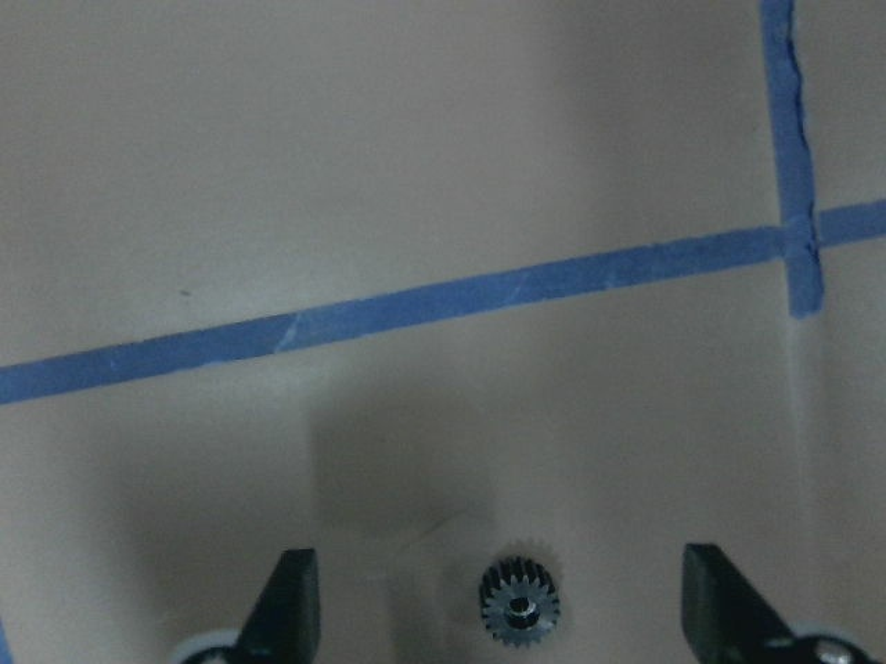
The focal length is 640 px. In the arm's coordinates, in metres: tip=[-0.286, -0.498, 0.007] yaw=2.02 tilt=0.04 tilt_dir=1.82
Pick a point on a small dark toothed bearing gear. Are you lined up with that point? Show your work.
Small dark toothed bearing gear: at (518, 603)
Going straight down, the gripper lands at: (488, 527)
Gap right in the image ≈ 0.008 m
Gap up in the image ≈ -0.020 m
Image right, in the arm's axes = (cos(yaw), sin(yaw)) = (cos(2.02), sin(2.02)) = (-0.434, 0.901)
Image up, in the arm's axes = (-sin(yaw), cos(yaw)) = (-0.901, -0.434)
Move = gap right × image right + gap up × image up = 0.008 × (-0.434, 0.901) + (-0.020) × (-0.901, -0.434) = (0.015, 0.016) m
New position = tip + move = (-0.286, -0.498) + (0.015, 0.016) = (-0.271, -0.482) m
Length of the move = √(0.015² + 0.016²) = 0.022 m
Lined up (within 0.02 m)? 0.022 ≥ 0.02, so no
